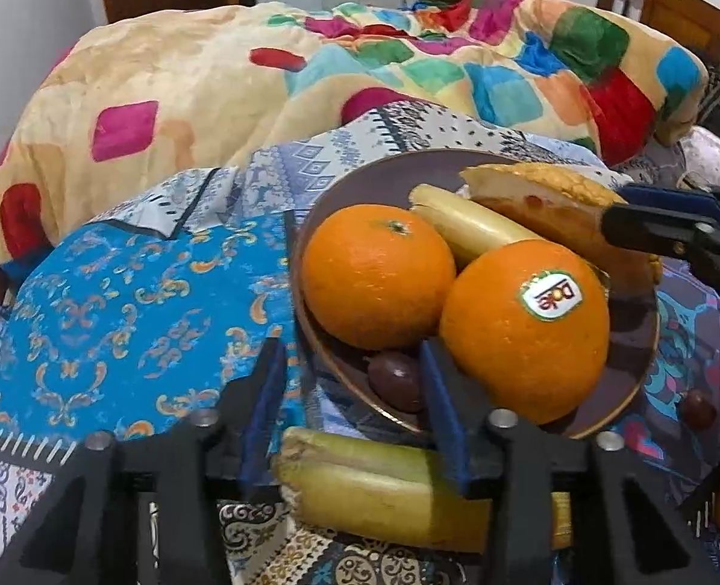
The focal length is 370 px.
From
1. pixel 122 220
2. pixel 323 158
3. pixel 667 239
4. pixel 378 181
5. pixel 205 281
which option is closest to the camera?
pixel 667 239

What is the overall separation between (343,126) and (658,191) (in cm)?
29.1

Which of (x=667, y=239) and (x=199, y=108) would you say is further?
(x=199, y=108)

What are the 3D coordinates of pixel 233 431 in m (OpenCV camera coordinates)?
(-0.028, 0.032, 0.075)

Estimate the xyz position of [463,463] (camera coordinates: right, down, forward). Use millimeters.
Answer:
(21, 35, 67)

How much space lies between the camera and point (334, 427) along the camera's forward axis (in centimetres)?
14.5

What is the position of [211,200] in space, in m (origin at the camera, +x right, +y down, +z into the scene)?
(-0.140, -0.084, 0.321)

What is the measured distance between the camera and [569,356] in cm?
9.8

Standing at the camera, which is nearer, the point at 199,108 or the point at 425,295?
the point at 425,295

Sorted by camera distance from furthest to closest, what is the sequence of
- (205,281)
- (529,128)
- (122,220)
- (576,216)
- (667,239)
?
(529,128) > (122,220) > (205,281) > (576,216) > (667,239)

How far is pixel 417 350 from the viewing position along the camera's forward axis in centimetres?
14.0

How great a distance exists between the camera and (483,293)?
0.358ft

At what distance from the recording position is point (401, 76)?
0.433 metres

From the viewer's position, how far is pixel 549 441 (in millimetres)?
70

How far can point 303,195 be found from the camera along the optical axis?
331 mm

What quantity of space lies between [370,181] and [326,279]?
0.105 metres

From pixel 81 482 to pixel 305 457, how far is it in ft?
0.228

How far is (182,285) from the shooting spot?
182mm

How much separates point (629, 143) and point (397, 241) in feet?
1.820

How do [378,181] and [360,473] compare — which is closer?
[360,473]

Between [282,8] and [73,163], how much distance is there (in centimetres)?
61.4

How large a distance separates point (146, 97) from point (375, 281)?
1.425ft

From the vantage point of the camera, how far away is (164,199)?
29.1 cm
